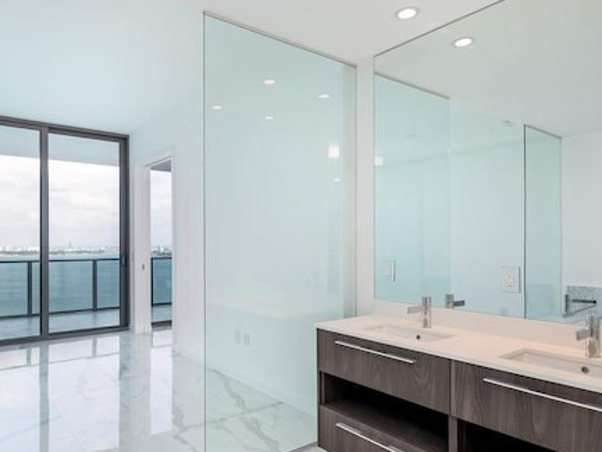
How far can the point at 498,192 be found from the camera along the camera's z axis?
2.63 m

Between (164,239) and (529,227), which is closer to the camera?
(529,227)

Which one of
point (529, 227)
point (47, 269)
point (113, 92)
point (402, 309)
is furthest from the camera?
point (47, 269)

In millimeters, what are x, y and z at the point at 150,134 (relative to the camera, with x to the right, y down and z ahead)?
(-1936, -1178, 5494)

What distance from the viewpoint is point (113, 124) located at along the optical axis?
554 cm

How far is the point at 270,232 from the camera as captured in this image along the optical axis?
9.14 feet

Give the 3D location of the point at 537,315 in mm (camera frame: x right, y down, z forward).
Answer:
(1177, 454, 2390)

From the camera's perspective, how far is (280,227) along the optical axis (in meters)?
2.85

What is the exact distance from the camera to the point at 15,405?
10.4ft

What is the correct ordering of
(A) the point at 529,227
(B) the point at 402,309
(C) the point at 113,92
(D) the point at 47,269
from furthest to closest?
(D) the point at 47,269
(C) the point at 113,92
(B) the point at 402,309
(A) the point at 529,227

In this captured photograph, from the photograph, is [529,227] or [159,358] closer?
[529,227]

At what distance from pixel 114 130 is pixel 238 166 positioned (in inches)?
158

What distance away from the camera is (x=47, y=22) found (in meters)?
2.84

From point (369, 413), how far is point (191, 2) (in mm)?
2576

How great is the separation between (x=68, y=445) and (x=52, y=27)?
281cm

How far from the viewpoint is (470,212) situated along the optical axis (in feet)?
8.97

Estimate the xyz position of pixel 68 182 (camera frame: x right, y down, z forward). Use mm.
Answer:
(-3170, -592, 5673)

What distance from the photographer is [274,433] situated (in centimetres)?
275

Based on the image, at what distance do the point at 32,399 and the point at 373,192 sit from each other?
10.3 ft

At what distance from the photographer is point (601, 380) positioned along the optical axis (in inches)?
70.7

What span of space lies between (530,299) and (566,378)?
76 cm

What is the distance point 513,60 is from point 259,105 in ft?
4.60
